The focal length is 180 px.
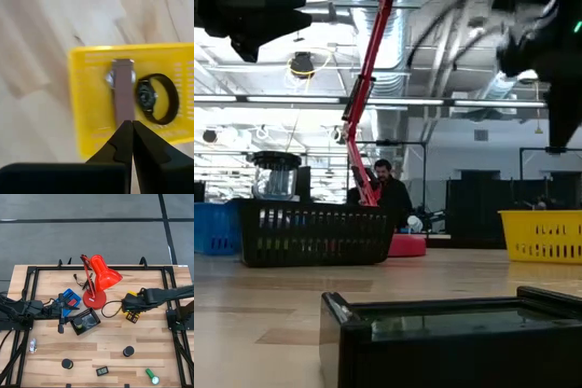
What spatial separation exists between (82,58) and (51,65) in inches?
1.87

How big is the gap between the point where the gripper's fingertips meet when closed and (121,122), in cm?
10.7

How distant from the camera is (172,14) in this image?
23.5 centimetres

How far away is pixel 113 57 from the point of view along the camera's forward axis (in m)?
0.211

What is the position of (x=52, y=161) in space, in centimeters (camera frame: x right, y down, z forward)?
(-5.7, 8.4, 23.4)

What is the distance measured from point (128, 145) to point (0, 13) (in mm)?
218

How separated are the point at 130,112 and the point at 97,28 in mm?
115

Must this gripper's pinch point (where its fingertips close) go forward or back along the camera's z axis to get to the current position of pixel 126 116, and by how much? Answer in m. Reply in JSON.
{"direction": "forward", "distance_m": 0.106}

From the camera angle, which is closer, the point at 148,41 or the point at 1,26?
the point at 1,26

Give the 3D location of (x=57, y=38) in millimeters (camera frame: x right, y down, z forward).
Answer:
(-47, -72, 221)

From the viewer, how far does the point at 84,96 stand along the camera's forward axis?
228 mm

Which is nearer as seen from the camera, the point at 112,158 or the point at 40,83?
the point at 112,158

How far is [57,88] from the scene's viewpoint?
226 millimetres

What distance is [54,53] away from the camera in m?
0.222

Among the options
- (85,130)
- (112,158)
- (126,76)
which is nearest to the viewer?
(112,158)

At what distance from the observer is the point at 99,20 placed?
0.737ft

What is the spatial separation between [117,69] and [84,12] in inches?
3.31

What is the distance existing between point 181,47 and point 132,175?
186 mm

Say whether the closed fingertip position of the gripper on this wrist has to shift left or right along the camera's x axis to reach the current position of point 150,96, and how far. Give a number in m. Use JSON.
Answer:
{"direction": "right", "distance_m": 0.044}

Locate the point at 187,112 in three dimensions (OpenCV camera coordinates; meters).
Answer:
(0.118, 0.021, 0.218)

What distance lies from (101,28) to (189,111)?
0.511 feet

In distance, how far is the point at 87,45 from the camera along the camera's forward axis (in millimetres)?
226

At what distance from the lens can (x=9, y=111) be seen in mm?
222

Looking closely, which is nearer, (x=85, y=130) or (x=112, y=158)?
(x=112, y=158)

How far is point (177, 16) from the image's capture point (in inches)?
9.32

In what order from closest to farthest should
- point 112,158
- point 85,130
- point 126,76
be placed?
point 112,158 < point 126,76 < point 85,130

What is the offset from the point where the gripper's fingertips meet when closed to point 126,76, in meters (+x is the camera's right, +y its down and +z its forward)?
(0.013, -0.044, 0.103)
